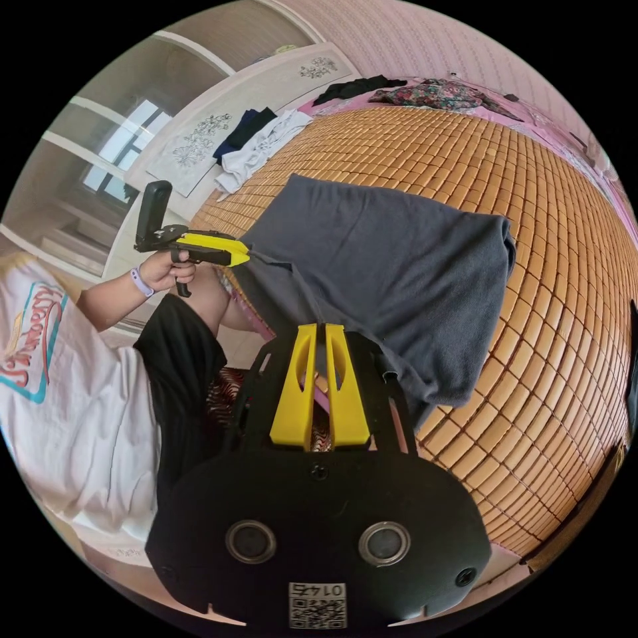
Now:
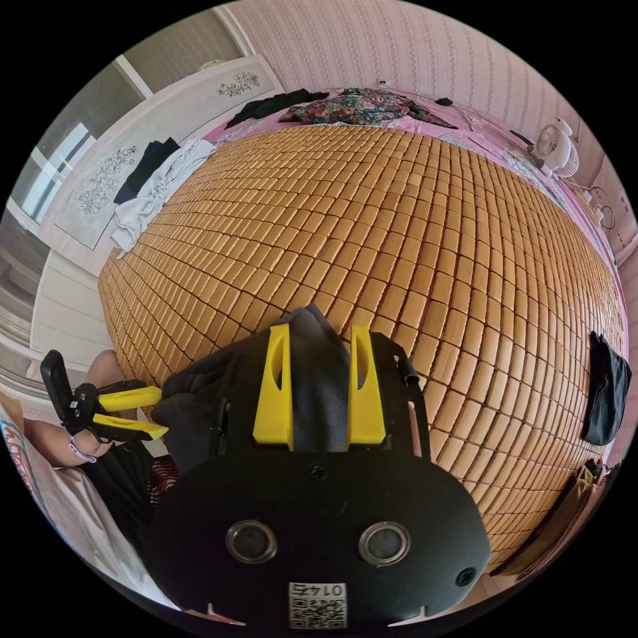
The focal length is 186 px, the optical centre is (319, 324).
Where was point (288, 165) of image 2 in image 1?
[390, 132]
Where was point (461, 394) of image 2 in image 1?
[534, 279]
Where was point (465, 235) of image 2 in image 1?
[528, 190]
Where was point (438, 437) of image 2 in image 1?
[523, 306]
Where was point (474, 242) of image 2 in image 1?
[534, 195]
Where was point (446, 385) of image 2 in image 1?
[523, 269]
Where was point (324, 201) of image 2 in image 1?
[426, 156]
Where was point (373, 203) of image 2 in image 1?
[462, 161]
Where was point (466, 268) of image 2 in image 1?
[529, 207]
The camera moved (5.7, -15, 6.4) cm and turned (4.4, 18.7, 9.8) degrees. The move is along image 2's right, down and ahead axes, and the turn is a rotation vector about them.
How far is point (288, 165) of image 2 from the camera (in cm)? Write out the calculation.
Match in image 1: (390, 132)
Lens distortion: too large to triangulate
Depth ≈ 31.2 cm
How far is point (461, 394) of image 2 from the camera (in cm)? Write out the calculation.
Match in image 1: (534, 279)
Lens distortion: too large to triangulate
Depth ≈ 14.4 cm
